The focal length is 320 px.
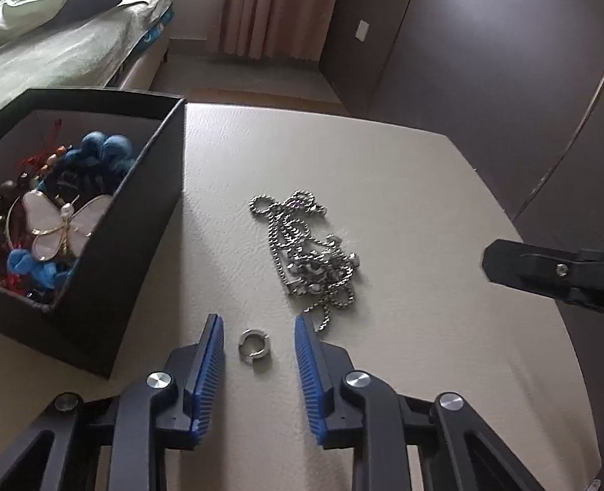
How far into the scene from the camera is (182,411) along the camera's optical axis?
6.6 centimetres

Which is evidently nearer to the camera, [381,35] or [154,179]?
[154,179]

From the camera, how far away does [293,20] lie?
1283mm

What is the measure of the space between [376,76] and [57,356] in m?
1.243

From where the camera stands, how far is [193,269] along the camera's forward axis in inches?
5.51

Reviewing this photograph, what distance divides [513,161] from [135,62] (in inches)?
38.28

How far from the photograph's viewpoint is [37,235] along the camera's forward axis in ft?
0.286

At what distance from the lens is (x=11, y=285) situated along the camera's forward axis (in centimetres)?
8.2

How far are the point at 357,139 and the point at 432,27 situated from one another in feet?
2.665

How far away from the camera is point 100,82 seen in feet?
1.331

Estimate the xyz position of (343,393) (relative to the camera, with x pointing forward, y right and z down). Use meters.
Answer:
(0.077, 0.012, 0.039)

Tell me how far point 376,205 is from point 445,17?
858 millimetres

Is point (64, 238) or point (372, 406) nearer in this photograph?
point (372, 406)

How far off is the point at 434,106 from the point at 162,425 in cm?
94.4

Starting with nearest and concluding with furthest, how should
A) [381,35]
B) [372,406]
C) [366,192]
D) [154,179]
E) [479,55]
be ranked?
[372,406] → [154,179] → [366,192] → [479,55] → [381,35]

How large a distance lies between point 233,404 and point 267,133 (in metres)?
0.188

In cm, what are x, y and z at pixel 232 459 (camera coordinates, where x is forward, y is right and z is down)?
(9.3, -2.2, 7.8)

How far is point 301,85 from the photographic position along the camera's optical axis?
1.389 meters

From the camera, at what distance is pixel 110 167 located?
11.3 cm

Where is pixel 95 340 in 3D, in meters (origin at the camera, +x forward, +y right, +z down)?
(0.083, -0.066, 0.032)

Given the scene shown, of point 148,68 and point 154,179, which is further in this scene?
point 148,68

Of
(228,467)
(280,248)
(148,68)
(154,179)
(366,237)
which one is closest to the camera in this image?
(228,467)

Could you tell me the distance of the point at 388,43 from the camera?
0.945 m
